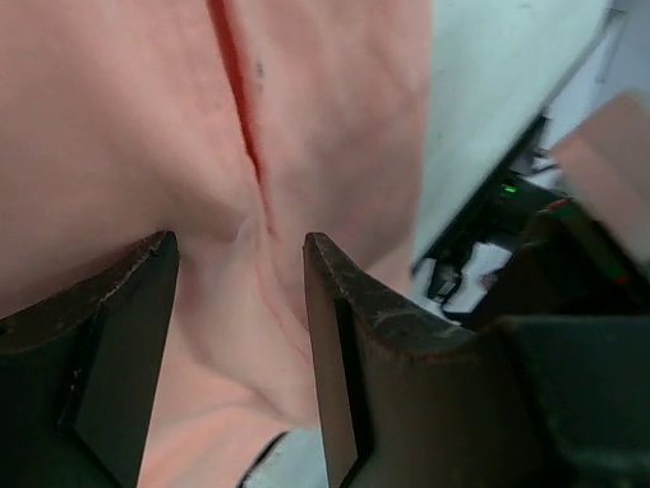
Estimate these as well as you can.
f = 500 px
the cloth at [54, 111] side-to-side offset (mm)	left by 37
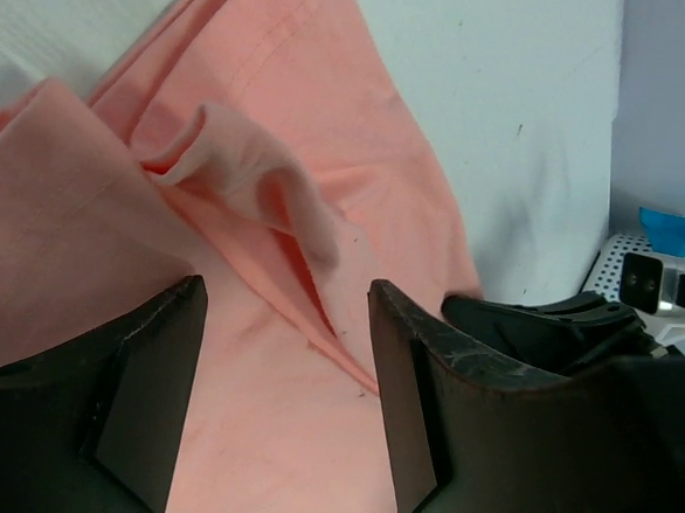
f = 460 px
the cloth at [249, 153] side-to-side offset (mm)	left by 7
